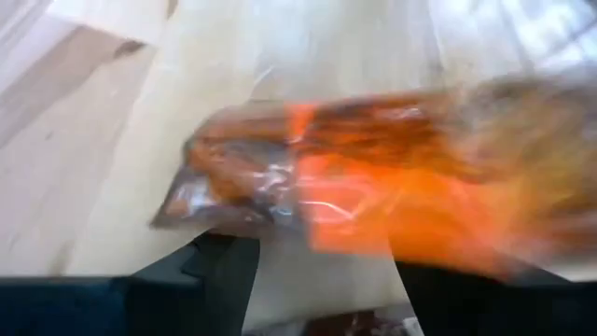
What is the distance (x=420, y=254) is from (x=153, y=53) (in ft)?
0.418

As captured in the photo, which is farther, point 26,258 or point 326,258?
point 326,258

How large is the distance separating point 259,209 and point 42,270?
0.063m

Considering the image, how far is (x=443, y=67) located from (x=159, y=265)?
8.28 inches

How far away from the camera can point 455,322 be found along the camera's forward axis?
0.225 feet

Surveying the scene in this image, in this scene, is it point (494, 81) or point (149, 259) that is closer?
point (149, 259)

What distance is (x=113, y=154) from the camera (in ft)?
0.340

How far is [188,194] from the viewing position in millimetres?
102

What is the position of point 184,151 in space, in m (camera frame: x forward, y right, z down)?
(0.113, -0.042, -0.006)

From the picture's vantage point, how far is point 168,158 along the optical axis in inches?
4.32

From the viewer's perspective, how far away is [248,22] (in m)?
0.156

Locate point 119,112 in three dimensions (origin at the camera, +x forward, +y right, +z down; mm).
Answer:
(111, -66, -20)

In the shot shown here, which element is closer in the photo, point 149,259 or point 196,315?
point 196,315

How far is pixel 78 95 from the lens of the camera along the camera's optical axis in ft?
0.356

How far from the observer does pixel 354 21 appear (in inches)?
7.54

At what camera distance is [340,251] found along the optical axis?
4.45 inches

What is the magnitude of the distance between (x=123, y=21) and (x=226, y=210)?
9.7 cm

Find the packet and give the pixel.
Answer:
(374, 177)
